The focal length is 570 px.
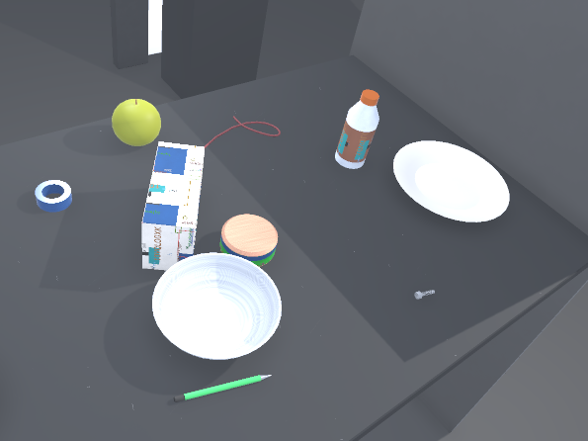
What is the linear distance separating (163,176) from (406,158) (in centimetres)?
48.8

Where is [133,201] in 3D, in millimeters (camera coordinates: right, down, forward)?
(-253, -30, 891)

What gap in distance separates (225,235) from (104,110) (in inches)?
64.03

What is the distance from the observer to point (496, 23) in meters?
1.04

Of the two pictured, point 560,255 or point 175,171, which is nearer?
point 175,171

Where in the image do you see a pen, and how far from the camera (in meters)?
[219, 388], 0.692 meters

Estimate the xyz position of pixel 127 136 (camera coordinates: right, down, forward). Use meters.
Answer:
(-0.276, -0.139, 0.940)

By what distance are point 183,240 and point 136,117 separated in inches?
10.99

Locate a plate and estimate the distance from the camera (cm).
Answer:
[451, 181], 107.2 cm

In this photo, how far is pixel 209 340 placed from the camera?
738 millimetres

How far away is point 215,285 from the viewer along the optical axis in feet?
2.61

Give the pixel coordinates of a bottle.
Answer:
(358,132)

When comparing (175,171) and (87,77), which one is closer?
(175,171)

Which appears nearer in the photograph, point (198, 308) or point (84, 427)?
point (84, 427)

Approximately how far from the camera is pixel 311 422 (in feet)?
2.27

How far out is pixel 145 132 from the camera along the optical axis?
3.090ft

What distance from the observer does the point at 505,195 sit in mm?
1047

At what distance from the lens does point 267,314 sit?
2.495ft

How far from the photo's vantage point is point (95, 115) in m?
2.21

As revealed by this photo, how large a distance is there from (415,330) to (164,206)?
39.7 cm
